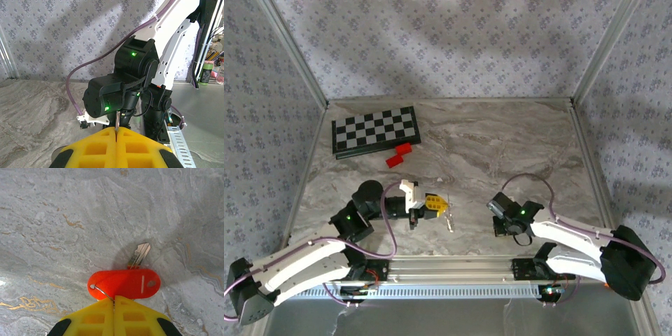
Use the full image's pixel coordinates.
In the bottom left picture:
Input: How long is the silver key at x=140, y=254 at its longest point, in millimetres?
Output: 20 mm or so.
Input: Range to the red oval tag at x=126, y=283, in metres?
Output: Somewhere near 0.090 m.
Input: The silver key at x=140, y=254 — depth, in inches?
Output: It's roughly 3.6 in from the lens.
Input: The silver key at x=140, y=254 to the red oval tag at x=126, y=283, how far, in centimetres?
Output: About 2.2 cm.
